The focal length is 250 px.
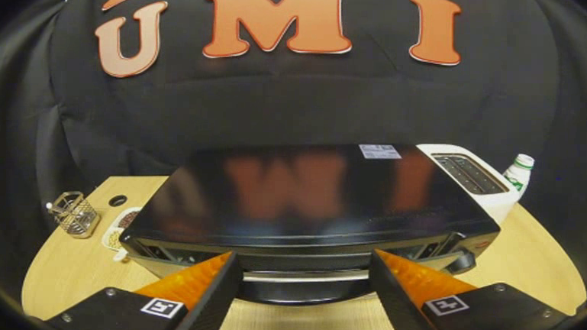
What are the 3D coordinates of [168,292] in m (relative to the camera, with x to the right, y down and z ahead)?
(-0.058, 0.066, 0.089)

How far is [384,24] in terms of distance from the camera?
447 millimetres

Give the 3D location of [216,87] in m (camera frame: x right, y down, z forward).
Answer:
(-0.187, -0.215, 0.559)

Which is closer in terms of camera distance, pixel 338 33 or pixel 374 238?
pixel 374 238

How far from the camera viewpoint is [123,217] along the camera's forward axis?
1.556 feet

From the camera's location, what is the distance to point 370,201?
237 millimetres

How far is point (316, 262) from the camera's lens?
0.186 m

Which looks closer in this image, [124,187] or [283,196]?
[283,196]

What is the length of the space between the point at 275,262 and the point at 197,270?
8.2 cm

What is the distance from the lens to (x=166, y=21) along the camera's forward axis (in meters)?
0.449

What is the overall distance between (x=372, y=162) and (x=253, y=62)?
0.386m

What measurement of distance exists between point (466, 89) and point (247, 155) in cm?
58.5

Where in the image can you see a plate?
(116, 231)

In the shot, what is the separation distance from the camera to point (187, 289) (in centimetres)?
9.6

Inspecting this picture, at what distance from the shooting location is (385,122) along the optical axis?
23.41 inches

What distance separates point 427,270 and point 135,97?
2.437ft

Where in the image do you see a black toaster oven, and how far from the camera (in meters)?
[311,202], 0.242 meters

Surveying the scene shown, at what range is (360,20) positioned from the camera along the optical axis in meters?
0.448

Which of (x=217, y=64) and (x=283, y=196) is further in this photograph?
(x=217, y=64)

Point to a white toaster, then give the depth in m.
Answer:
(474,180), 0.333 m

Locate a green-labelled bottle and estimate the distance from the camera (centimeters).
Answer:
[519,172], 34.7 centimeters
